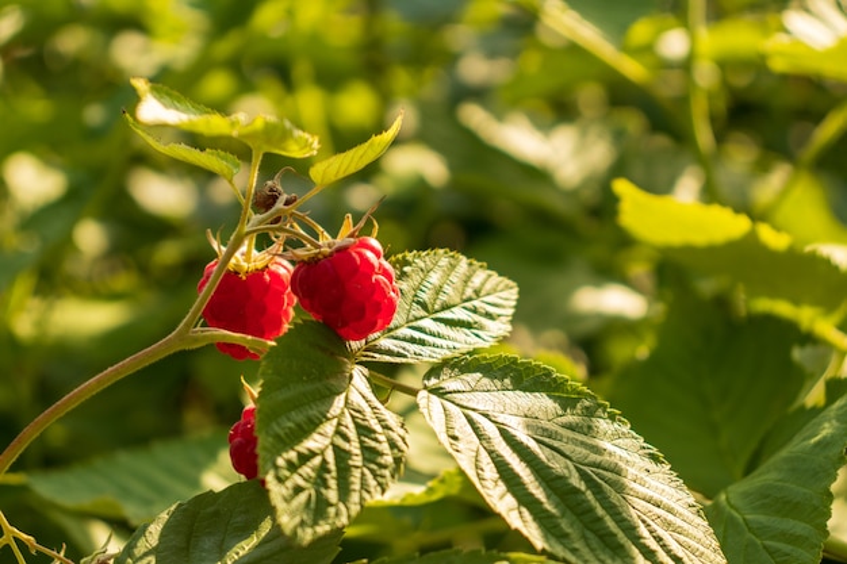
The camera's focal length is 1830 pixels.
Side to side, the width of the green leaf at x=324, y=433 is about 2.4 cm.
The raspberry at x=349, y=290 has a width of 2.0 cm.
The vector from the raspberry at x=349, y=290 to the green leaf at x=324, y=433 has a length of 2.7 cm.
